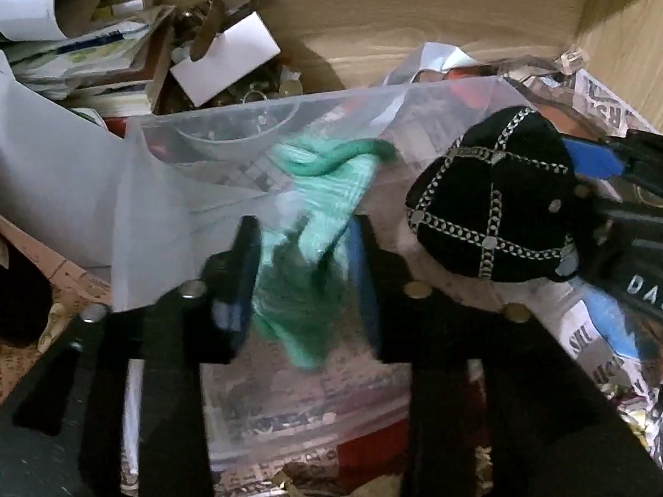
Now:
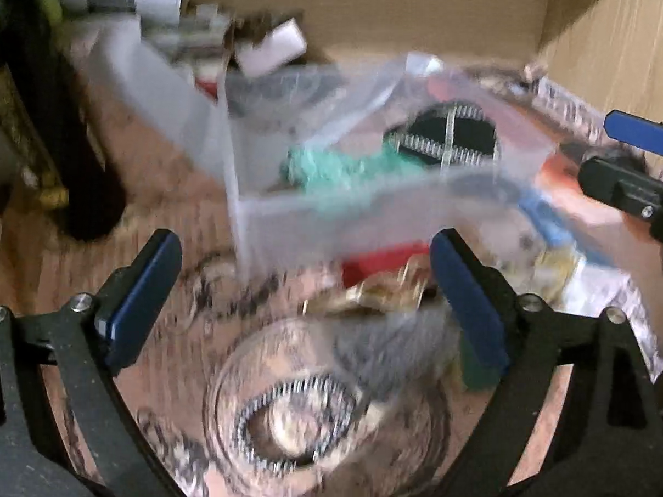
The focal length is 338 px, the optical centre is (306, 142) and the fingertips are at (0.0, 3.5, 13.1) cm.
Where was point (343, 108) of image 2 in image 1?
[339, 133]
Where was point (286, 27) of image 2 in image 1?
[244, 24]
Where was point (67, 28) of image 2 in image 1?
out of view
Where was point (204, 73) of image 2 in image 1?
[122, 111]
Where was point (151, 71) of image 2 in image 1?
[35, 127]
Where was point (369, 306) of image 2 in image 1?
out of view
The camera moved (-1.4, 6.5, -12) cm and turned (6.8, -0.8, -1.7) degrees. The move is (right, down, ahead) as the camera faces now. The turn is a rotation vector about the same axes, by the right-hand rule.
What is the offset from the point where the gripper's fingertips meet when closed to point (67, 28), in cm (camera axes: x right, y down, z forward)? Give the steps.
Same point in image 1: out of view, so can't triangulate
Depth by eye ~ 21.5 cm
Right of the camera ~ -19.6 cm
Down from the camera ~ -9.4 cm
From the fingertips = (right, down, depth) - fingertips = (-19.6, -9.4, 21.5) - (0.0, 3.5, 13.1) = (-19.6, -12.9, 8.4) cm
Between the fingers? no
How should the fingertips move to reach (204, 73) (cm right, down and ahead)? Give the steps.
Same point in image 1: (122, 111)
Lens distortion: too large to triangulate
Depth by eye ~ 30.9 cm
Right of the camera ~ -9.7 cm
Down from the camera ~ -6.6 cm
From the fingertips = (right, down, depth) - fingertips = (-9.7, -6.6, 30.9) - (0.0, 3.5, 13.1) = (-9.7, -10.1, 17.8) cm
Between the fingers? no
